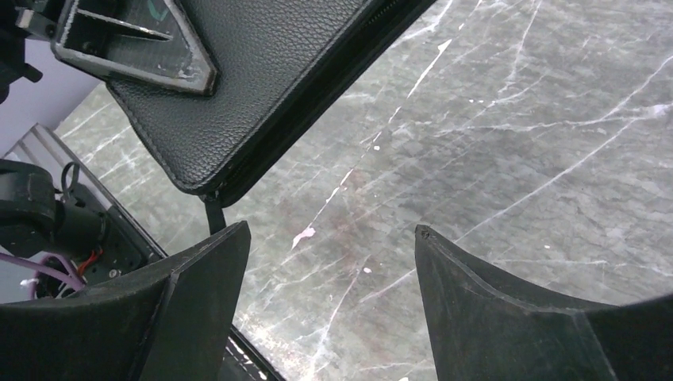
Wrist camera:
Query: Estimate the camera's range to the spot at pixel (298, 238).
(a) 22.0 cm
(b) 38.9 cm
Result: (b) 38.9 cm
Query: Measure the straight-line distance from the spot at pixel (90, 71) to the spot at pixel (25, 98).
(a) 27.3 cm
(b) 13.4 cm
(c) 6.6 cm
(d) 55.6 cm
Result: (d) 55.6 cm
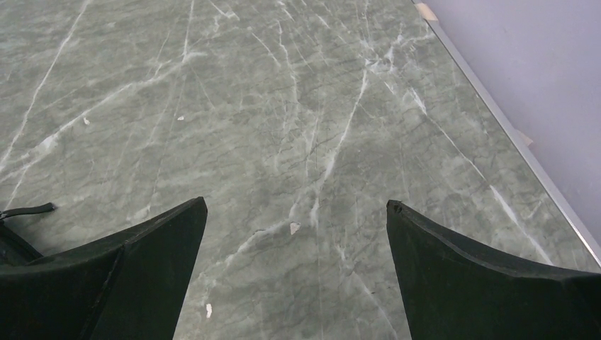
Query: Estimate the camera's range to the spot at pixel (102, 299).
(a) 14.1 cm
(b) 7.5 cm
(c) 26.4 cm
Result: (b) 7.5 cm
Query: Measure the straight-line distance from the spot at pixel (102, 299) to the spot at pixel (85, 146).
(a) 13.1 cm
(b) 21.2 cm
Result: (b) 21.2 cm
